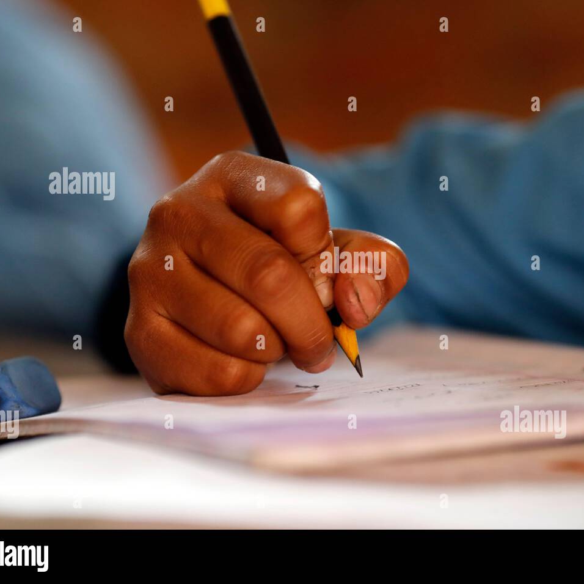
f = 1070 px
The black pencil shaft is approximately 0.7 centimeters in width.
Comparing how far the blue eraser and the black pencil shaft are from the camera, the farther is the black pencil shaft.
